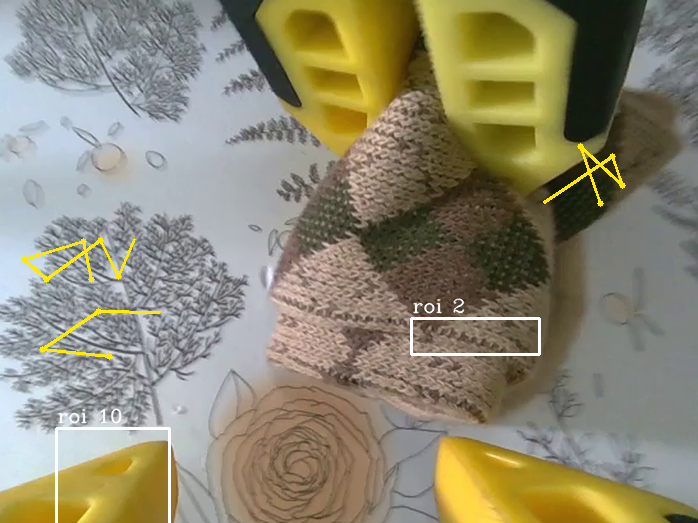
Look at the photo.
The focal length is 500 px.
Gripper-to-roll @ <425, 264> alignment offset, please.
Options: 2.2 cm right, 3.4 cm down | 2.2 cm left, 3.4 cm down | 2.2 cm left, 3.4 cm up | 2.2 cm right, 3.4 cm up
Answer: 2.2 cm right, 3.4 cm up
